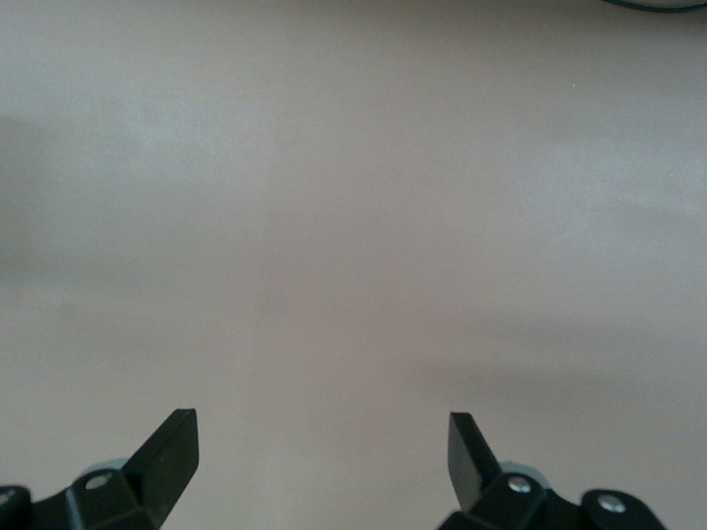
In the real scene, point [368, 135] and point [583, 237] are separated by 309 mm, point to point.
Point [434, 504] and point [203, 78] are 654 mm apart.
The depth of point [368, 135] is 542 mm.
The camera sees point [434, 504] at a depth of 603 mm.
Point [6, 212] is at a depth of 565 mm.
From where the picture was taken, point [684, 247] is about 550 mm away.
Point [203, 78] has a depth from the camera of 538 mm.
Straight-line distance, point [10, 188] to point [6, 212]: 33 mm.
